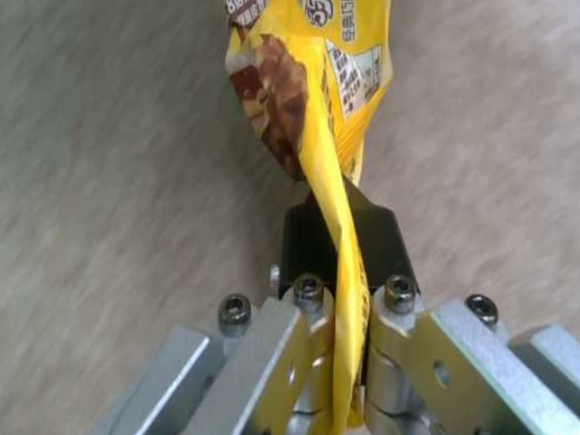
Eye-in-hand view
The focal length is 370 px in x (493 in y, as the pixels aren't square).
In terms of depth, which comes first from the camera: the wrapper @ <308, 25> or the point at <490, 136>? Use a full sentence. Between the wrapper @ <308, 25> and the point at <490, 136>, the one closer to the camera is the wrapper @ <308, 25>.
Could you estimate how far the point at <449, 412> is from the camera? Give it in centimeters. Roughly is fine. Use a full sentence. The camera is separated from the point at <449, 412> by 8 cm.
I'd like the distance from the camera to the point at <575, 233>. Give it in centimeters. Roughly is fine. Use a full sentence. From where the picture was taken, the point at <575, 233> is about 17 cm away.
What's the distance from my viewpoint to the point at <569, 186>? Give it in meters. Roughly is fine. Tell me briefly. The point at <569, 186> sits 0.18 m from the camera.
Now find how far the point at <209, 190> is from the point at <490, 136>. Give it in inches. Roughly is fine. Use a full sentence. A straight line from the point at <490, 136> to the point at <209, 190> would be 6 in long.
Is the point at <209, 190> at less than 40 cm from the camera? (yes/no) Yes.
